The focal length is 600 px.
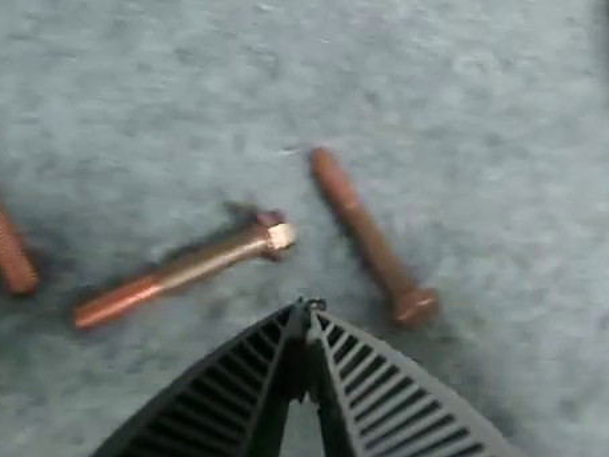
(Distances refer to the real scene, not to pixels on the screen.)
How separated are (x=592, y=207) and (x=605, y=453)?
0.318ft

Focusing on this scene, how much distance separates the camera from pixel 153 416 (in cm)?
9.4

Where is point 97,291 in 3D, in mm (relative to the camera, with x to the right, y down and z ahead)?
(-67, 20, 201)

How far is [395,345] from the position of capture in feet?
0.695

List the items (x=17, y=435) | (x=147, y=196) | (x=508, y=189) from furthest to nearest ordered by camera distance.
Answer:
(x=508, y=189)
(x=147, y=196)
(x=17, y=435)

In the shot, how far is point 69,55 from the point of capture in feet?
0.741

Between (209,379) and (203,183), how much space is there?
0.408ft

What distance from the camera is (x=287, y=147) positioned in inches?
9.03

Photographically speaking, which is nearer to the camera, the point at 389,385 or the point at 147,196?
the point at 389,385

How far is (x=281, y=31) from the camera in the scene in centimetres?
24.6

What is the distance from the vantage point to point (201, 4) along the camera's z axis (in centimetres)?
24.4

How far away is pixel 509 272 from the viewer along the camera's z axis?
229mm

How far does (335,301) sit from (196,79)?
0.327ft

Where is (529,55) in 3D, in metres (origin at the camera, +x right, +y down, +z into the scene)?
(0.102, -0.079, 0.267)

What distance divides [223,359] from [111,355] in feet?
0.325

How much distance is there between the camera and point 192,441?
90 millimetres

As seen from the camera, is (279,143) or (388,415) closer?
(388,415)

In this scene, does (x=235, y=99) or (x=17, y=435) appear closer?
(x=17, y=435)

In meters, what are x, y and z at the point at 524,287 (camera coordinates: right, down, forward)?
(0.085, 0.023, 0.228)

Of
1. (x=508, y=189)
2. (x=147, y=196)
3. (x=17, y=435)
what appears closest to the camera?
(x=17, y=435)

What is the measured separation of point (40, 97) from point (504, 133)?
0.180 meters

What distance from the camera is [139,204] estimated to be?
21.2 centimetres

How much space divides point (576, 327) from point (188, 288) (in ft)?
0.478
